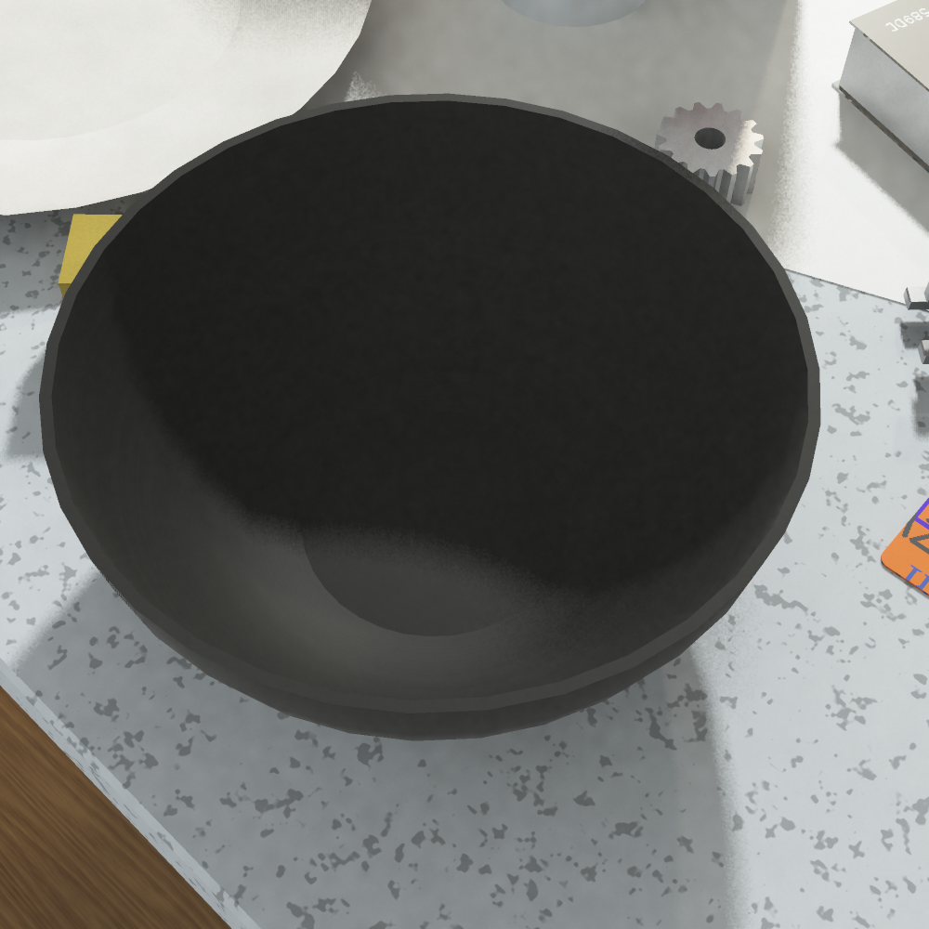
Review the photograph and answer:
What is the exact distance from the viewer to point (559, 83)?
525 mm

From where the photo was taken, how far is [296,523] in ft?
1.352

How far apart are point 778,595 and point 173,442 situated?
0.175 metres

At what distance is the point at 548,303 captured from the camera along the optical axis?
0.432 m

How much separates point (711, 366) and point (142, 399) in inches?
6.18

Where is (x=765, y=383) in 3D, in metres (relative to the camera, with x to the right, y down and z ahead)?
(0.079, -0.021, 0.377)

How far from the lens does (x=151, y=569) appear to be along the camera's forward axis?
363 mm

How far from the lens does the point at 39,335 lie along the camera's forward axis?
456mm

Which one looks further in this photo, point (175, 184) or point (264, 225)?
point (264, 225)

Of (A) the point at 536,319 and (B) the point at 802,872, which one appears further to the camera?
(A) the point at 536,319

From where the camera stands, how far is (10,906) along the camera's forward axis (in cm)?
119.9

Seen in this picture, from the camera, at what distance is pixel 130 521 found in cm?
36.9

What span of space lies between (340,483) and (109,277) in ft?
0.297

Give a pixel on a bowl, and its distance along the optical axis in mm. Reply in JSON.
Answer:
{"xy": [430, 412], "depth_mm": 435}

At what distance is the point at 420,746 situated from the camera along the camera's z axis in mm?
379

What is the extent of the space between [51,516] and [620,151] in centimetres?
19.4

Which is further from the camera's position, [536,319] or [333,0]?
[333,0]

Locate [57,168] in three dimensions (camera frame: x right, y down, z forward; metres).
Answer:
(-0.137, -0.099, 0.481)
